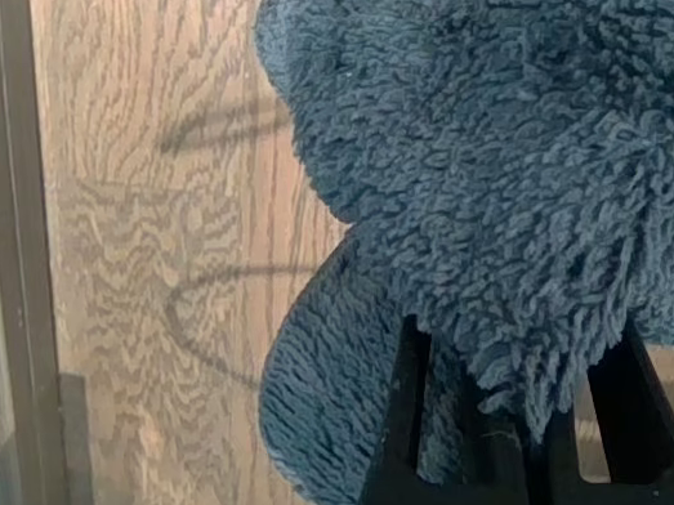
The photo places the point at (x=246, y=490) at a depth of 63.1 cm.
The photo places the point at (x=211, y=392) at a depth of 59.6 cm.
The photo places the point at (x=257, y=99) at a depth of 49.8 cm.
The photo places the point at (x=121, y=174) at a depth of 52.9 cm.
